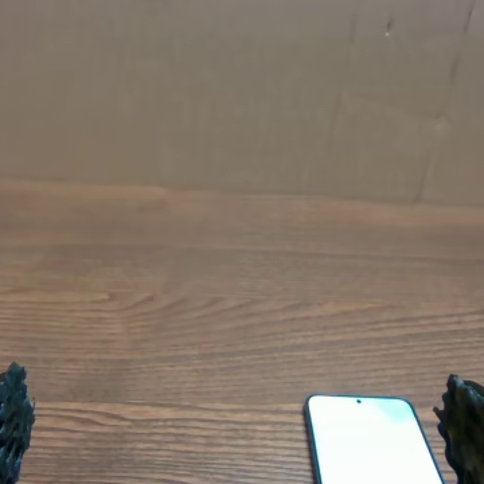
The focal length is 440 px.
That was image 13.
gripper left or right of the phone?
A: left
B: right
A
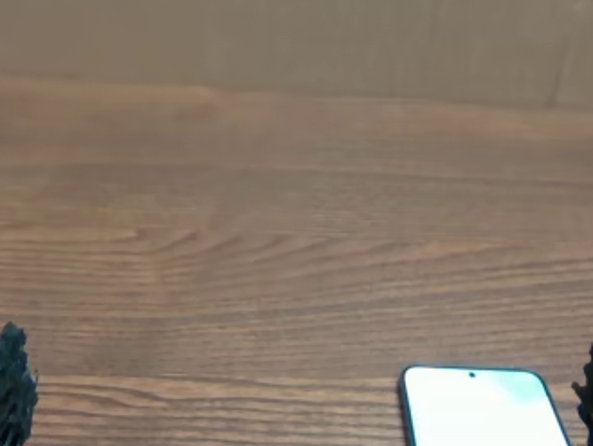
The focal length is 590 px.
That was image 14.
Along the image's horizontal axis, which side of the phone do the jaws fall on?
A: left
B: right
A
